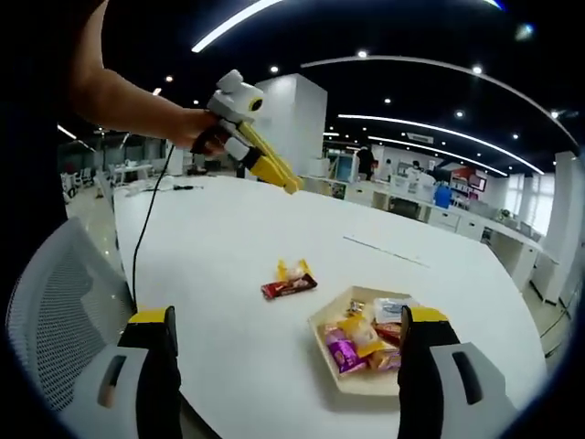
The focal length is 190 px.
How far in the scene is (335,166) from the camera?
8.793 ft

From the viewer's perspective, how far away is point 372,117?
4.300 meters

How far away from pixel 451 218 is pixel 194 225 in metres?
2.466

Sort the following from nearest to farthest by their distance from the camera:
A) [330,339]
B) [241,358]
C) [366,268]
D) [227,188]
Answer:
[241,358] → [330,339] → [366,268] → [227,188]

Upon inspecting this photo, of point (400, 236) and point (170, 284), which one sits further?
point (400, 236)

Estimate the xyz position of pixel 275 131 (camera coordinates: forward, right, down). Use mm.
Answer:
(2961, -218, -1540)

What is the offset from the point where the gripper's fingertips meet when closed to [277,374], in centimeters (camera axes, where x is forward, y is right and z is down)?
(4.3, -2.4, 11.7)

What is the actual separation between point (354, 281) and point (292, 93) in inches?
125.36

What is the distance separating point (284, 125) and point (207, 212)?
2640mm

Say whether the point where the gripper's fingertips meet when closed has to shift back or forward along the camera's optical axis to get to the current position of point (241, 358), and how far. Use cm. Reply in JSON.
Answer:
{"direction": "forward", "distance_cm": 5.8}

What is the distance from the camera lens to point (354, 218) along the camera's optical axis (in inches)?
33.13

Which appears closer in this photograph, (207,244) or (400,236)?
(207,244)

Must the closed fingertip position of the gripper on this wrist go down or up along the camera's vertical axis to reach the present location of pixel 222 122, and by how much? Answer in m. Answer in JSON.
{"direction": "up", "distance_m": 0.202}

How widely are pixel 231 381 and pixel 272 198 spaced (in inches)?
38.01

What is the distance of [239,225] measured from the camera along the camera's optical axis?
2.022 ft

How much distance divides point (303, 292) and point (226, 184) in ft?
4.320

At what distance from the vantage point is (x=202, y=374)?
0.151 metres

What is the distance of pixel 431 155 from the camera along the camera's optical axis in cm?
482.5

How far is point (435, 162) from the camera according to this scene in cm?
483.6

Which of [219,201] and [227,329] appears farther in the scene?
[219,201]

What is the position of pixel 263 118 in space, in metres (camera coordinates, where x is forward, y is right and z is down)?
(3.063, -0.444, -1.873)

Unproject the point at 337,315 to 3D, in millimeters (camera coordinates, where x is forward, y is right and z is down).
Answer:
(260, 74, 139)

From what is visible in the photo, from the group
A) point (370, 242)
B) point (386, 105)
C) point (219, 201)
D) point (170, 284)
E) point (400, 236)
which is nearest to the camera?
point (170, 284)

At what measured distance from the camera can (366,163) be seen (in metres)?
3.772

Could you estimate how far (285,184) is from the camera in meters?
0.257

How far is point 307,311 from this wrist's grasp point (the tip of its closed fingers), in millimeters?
178

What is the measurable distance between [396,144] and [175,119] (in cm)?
674.0
